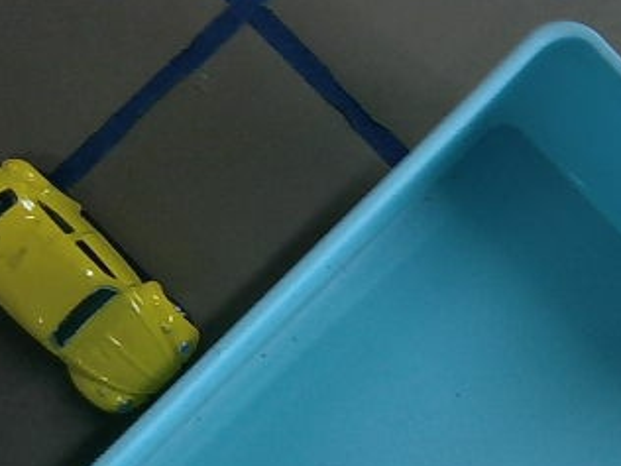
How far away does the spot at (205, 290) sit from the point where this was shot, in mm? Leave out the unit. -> 349
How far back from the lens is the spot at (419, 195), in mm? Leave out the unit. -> 348
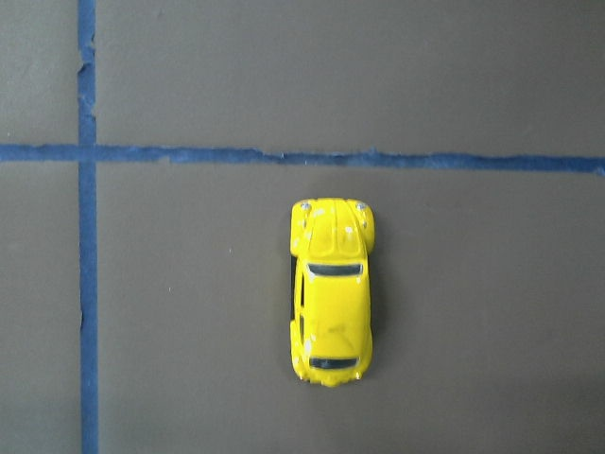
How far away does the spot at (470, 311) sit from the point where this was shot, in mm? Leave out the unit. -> 274
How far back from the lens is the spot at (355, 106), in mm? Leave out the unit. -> 265
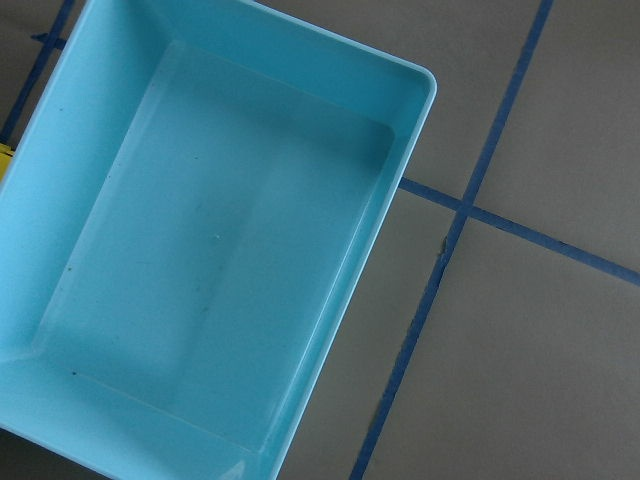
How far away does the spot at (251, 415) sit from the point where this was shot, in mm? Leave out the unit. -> 394
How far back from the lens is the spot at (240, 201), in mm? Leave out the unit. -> 409
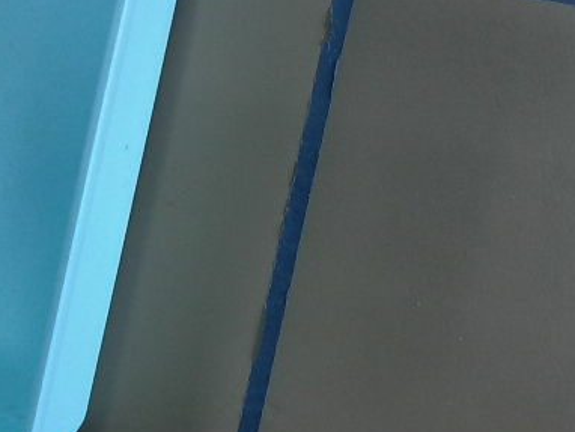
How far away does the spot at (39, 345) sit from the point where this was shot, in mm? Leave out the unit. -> 348
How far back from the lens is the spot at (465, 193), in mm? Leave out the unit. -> 341
